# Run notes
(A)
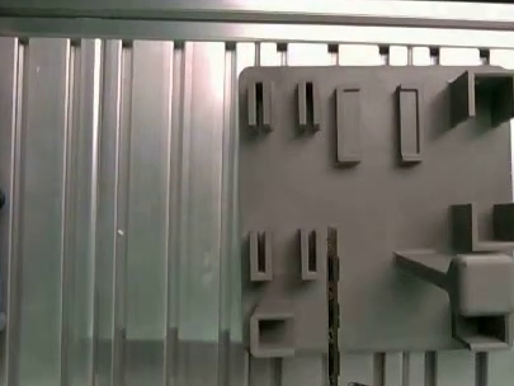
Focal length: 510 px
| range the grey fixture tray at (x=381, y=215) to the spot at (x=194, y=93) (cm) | 16.9 |
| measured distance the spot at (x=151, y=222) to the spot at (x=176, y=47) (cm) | 13.6 |
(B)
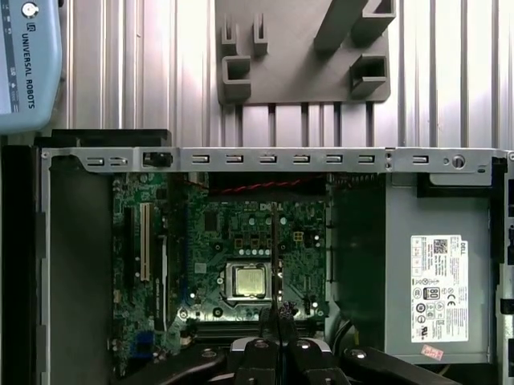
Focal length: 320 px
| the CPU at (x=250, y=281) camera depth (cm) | 36.0 |
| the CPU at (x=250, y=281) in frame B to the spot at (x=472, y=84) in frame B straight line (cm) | 36.2 |
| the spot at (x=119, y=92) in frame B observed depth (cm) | 37.6 |
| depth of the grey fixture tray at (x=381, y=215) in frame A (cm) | 37.2 |
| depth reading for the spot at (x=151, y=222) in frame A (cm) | 39.0 |
